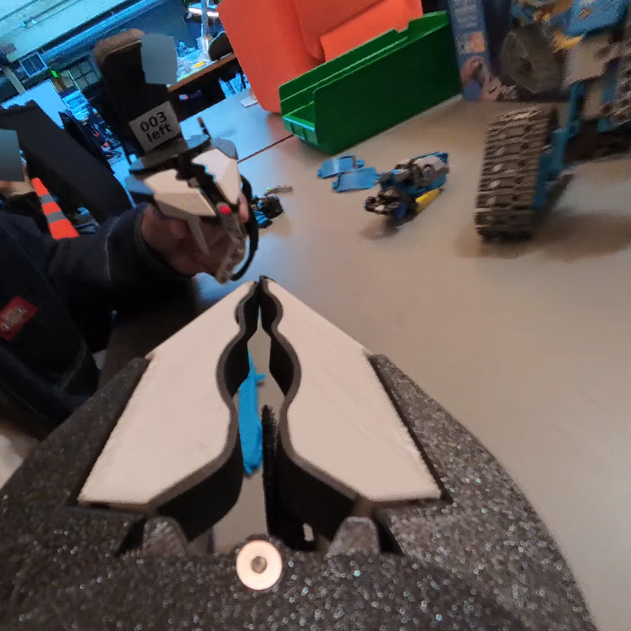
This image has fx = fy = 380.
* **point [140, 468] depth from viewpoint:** 2.5 inches
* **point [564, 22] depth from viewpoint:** 17.6 inches
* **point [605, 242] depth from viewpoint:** 11.9 inches
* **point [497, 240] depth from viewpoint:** 13.4 inches
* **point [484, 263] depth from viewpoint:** 12.7 inches
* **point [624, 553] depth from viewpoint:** 6.5 inches
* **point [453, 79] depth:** 25.3 inches
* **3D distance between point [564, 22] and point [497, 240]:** 11.3 inches
